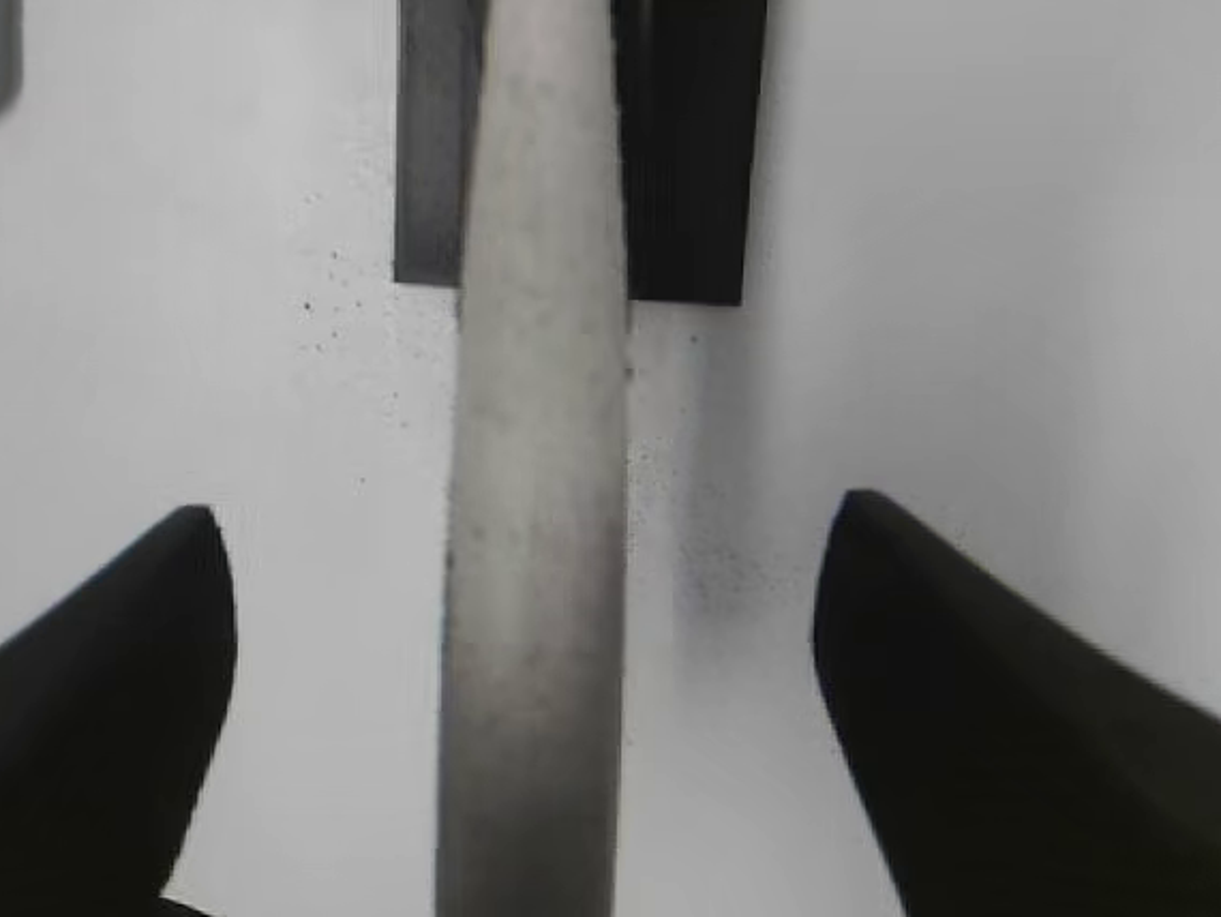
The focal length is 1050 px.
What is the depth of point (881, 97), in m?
0.228
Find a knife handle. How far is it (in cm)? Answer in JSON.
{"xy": [536, 275], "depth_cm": 9.5}
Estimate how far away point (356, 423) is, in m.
0.248
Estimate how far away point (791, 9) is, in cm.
22.6
